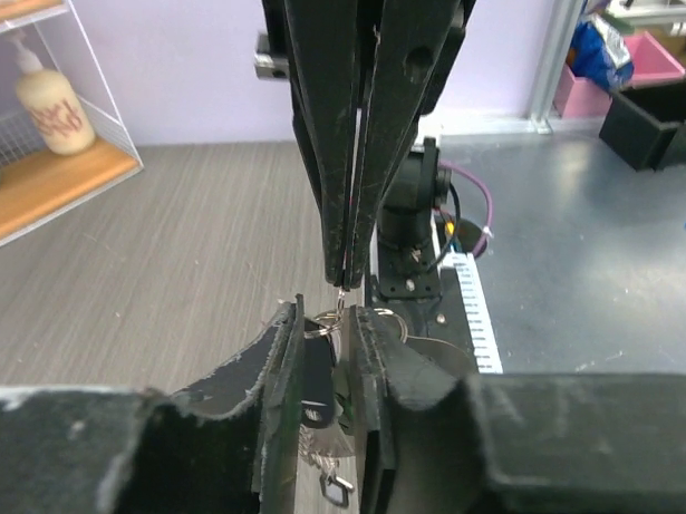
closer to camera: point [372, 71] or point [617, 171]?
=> Point [372, 71]
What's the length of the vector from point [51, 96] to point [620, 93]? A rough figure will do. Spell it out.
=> Eight hundred seventy millimetres
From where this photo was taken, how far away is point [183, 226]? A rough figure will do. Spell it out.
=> Six hundred fourteen millimetres
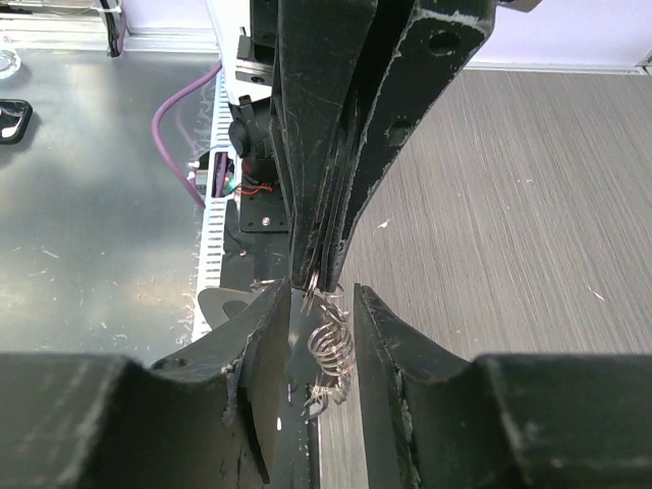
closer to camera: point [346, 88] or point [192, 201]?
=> Point [346, 88]
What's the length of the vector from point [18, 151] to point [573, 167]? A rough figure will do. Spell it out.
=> Eight hundred eighteen millimetres
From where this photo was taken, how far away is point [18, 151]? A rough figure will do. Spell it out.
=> Five hundred fifty-two millimetres
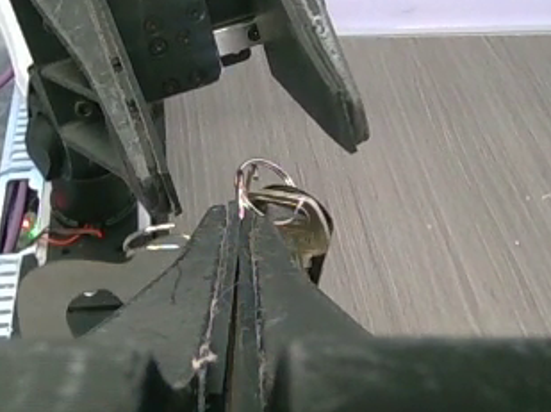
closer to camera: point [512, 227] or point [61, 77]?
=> Point [61, 77]
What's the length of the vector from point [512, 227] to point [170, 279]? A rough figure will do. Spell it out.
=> Five hundred thirty-nine millimetres
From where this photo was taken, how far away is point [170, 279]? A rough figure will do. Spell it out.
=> One hundred five millimetres
